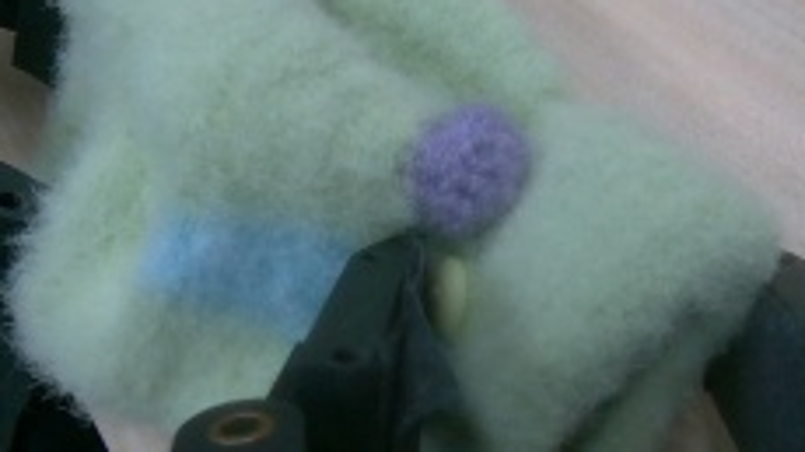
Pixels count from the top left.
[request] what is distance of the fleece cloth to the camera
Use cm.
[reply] 10.9 centimetres.
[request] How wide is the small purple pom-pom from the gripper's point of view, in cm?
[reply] 1.6 centimetres.
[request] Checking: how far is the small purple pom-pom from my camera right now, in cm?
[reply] 9.2 centimetres.
